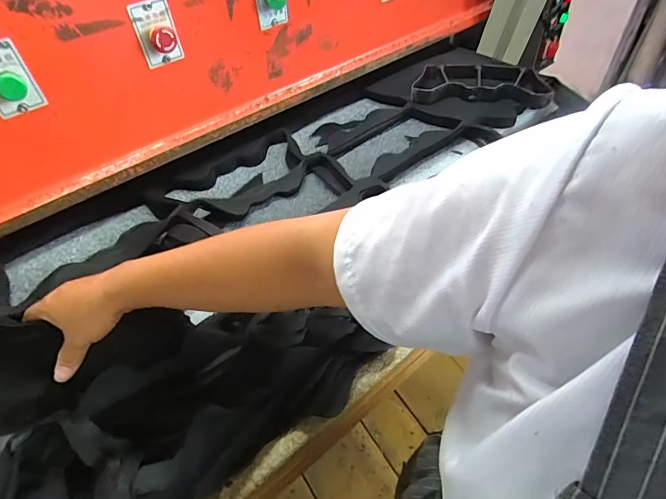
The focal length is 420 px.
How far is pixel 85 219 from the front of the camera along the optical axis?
28.30 inches

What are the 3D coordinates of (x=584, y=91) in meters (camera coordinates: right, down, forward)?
(1.345, -0.843, 2.225)

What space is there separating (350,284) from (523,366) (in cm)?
14.3

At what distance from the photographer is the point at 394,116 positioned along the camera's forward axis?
910mm

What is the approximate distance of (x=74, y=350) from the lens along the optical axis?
0.44 meters

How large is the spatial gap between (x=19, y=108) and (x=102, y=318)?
0.36m

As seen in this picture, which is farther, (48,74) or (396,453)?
(396,453)

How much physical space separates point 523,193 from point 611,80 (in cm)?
265.5

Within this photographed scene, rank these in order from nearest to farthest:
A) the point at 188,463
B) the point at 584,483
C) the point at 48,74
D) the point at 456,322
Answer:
the point at 584,483, the point at 456,322, the point at 188,463, the point at 48,74

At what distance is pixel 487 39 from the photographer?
50.23 inches

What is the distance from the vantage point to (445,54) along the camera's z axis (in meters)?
1.06

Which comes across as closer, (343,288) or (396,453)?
(343,288)

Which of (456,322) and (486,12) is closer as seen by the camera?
(456,322)

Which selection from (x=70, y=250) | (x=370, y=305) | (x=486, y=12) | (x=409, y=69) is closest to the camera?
(x=370, y=305)

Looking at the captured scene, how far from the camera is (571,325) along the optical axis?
0.606 ft

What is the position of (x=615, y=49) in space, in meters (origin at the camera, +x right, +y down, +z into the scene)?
(1.453, -1.030, 2.145)

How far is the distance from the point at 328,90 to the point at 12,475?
32.39 inches

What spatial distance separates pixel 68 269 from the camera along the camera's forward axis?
0.62m

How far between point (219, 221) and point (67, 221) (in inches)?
10.08

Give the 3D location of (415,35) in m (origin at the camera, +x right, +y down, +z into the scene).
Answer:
(0.201, -0.519, 1.010)

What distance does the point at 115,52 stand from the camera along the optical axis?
616mm

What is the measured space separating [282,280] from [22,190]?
495 millimetres

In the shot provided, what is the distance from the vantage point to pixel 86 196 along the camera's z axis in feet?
2.22
